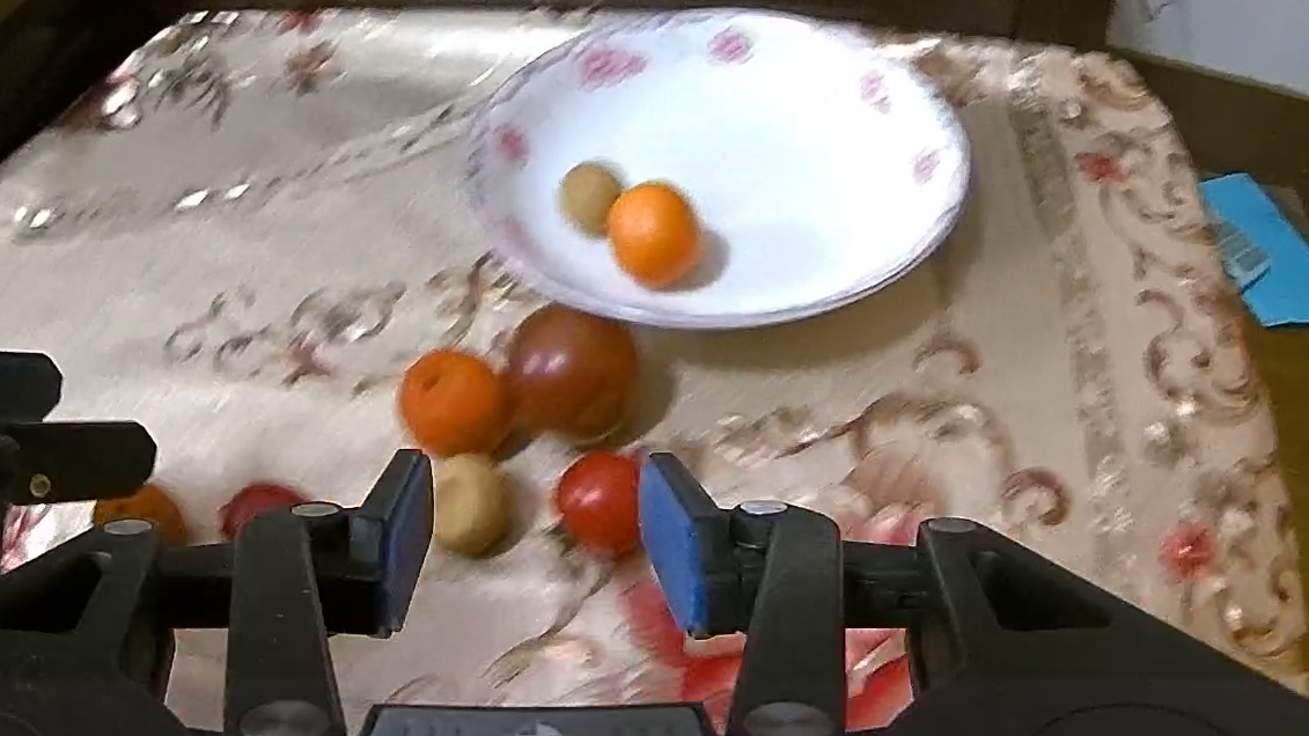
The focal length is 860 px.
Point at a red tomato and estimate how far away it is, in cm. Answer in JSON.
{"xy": [600, 499], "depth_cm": 22.3}
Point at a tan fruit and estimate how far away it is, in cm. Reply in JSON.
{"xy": [470, 502], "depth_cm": 23.0}
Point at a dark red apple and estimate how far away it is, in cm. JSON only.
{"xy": [574, 372], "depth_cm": 24.2}
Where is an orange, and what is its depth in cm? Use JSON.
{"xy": [655, 233], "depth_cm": 28.7}
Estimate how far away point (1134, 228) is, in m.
0.283
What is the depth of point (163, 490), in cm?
24.5
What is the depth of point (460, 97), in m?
0.401
